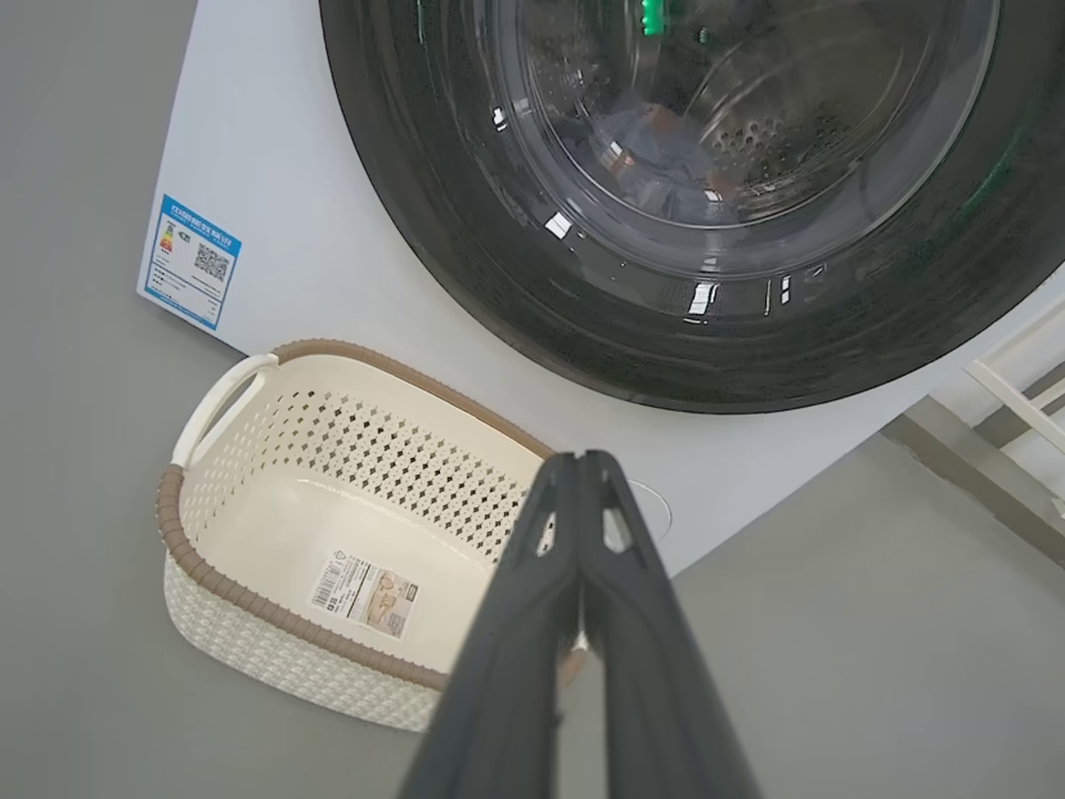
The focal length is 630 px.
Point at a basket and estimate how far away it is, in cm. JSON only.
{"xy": [345, 486], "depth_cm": 52.8}
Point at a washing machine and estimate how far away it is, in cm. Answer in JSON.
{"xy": [677, 165], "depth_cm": 42.3}
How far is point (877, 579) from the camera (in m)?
0.91
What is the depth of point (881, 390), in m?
0.48
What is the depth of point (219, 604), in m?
0.32
